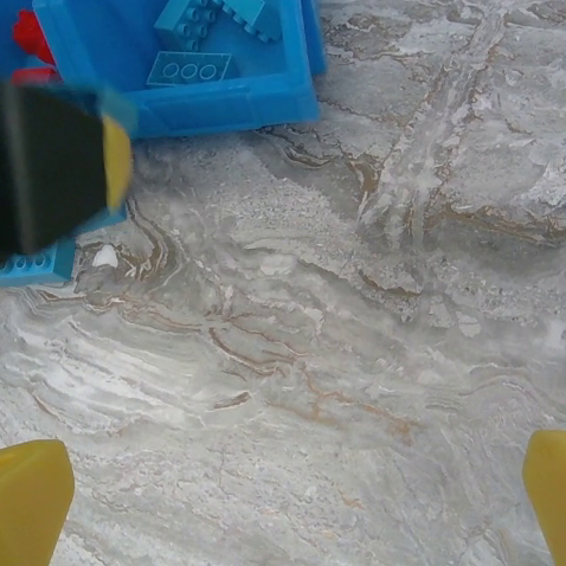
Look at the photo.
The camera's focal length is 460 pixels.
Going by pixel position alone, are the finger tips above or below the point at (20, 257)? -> below
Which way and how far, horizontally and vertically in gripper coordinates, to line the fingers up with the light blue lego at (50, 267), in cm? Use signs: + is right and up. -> -17.4, -5.8
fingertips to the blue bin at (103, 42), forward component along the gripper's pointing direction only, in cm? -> 27.4
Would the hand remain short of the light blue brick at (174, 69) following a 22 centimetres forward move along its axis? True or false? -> true
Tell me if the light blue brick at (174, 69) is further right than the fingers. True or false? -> false
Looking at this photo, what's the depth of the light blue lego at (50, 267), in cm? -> 32.9
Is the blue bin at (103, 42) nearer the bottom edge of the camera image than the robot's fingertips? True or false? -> false
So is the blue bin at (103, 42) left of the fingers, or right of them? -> left
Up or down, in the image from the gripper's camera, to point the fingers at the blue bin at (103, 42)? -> up
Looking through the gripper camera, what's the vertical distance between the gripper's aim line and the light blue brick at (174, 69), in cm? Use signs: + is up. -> +6.9
